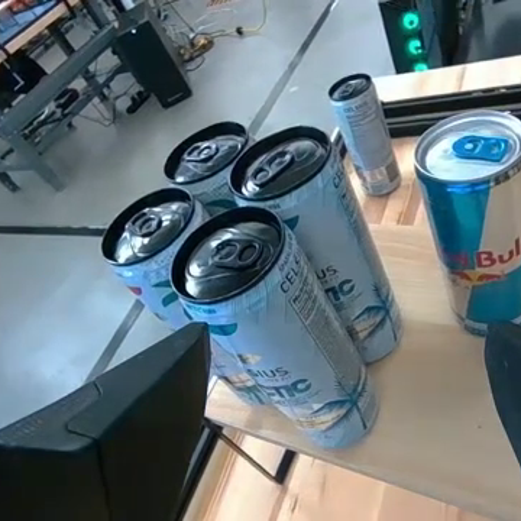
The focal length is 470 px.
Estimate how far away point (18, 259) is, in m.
2.784
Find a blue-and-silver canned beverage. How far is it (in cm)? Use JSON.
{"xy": [475, 146], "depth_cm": 22.4}
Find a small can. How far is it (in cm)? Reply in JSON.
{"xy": [355, 106], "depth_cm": 55.1}
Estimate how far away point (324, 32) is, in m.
3.314
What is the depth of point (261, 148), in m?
0.239
